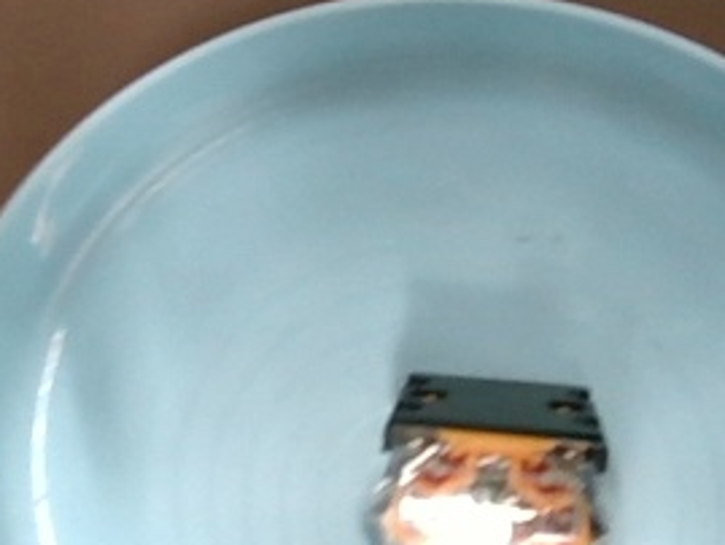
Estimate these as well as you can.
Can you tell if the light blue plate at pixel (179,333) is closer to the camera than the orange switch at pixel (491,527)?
no
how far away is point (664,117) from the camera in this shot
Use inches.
about 6.6 inches
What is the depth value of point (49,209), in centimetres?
about 17.7 centimetres
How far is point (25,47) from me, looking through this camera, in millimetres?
about 189 millimetres
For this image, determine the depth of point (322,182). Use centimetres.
about 18.0 centimetres
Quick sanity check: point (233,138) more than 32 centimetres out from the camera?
no
